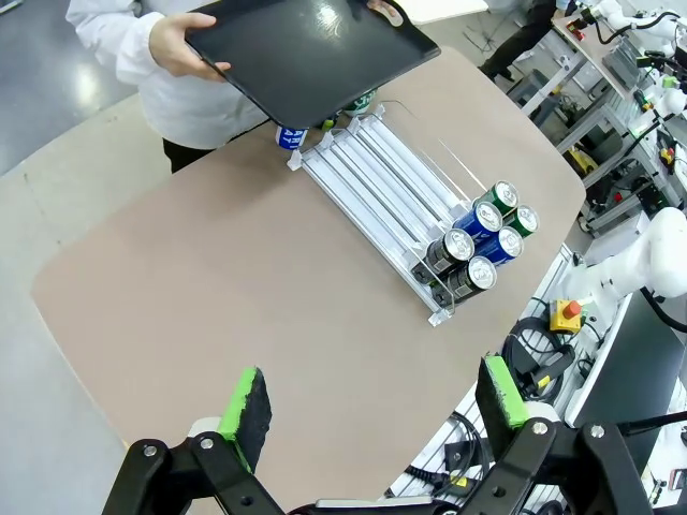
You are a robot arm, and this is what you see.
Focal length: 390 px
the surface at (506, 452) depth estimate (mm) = 84
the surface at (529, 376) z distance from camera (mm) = 806
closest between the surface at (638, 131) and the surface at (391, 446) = surface at (391, 446)
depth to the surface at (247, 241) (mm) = 590
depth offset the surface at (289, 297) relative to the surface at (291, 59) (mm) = 84
